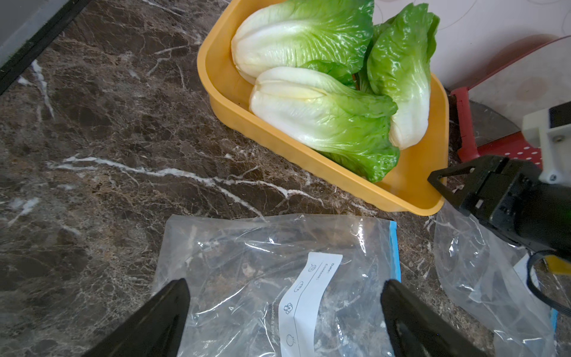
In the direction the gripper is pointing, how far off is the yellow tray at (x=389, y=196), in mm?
142 millimeters
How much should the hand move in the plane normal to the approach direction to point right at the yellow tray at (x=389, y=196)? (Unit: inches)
5.0 inches to the right / 1.5 inches down
